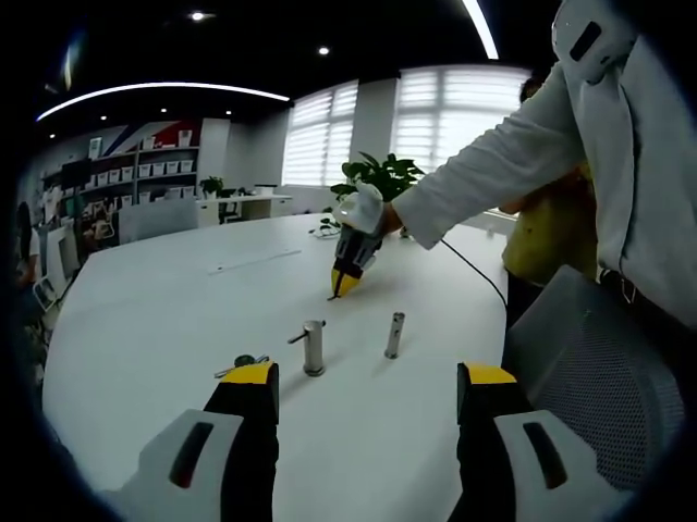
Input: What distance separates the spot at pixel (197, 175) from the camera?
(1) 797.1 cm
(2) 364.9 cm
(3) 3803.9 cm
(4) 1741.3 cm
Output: 2
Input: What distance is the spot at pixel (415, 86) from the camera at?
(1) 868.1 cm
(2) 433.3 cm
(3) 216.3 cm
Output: 3
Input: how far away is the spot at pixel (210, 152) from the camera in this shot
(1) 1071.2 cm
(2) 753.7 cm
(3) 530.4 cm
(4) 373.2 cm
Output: 4
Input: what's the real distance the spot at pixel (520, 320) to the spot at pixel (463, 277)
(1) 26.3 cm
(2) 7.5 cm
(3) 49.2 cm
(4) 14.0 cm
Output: 1
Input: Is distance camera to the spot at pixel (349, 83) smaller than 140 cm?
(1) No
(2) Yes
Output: 1
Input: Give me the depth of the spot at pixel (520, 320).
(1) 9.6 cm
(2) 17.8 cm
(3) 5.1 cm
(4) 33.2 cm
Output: 4
